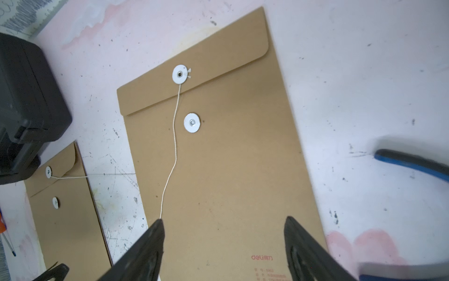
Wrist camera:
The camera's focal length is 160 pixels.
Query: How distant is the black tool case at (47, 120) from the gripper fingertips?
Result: 359 millimeters
